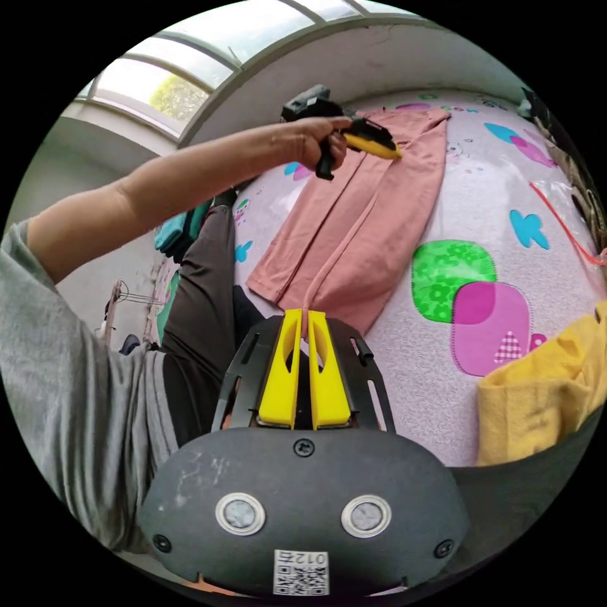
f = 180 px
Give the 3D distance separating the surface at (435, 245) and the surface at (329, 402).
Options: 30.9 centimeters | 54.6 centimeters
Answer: 30.9 centimeters
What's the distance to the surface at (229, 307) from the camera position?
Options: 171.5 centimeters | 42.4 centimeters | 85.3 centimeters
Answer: 42.4 centimeters
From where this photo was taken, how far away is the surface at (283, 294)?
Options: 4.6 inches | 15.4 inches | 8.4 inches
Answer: 15.4 inches
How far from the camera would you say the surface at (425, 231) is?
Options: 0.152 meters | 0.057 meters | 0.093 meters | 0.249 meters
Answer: 0.249 meters
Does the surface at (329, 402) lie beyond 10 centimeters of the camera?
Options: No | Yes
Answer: No
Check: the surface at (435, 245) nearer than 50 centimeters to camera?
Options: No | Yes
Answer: Yes
